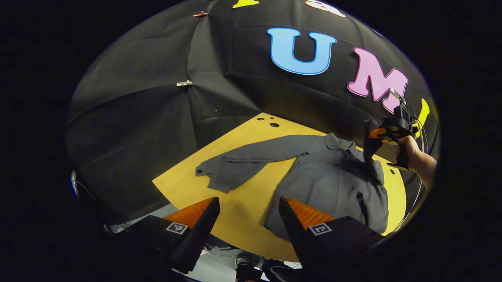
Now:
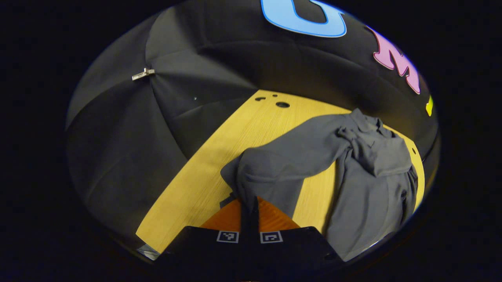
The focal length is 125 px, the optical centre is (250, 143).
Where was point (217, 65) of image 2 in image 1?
[236, 90]
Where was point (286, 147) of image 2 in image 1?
[263, 147]
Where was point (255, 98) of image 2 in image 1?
[257, 118]
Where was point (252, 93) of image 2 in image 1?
[256, 114]
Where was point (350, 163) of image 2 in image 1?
[304, 162]
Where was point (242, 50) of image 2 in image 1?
[254, 82]
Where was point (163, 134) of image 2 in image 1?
[186, 130]
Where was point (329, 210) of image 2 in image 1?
[278, 181]
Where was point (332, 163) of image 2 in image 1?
[292, 157]
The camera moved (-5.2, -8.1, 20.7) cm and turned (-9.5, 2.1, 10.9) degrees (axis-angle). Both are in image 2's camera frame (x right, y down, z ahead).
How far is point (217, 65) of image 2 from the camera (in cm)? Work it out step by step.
Match in image 1: (236, 90)
Lens distortion: too large to triangulate
Estimated depth ≈ 43.9 cm
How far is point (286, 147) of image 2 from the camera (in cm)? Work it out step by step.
Match in image 1: (263, 147)
Lens distortion: small
Corrected for the turn = (263, 147) rotated by (9.5, -2.1, -10.9) degrees = (257, 124)
Parallax in x = 257 − 286 = -29 px
Pixels from centre = 257 − 250 = 7 px
Depth = (focal length × move right − pixels from centre × move ahead) ÷ parallax = (125 × (-5.2) − 7 × 20.7) ÷ (-29) = (-650 − 144.9) ÷ (-29) = -794.9 ÷ (-29) = 27.4 cm
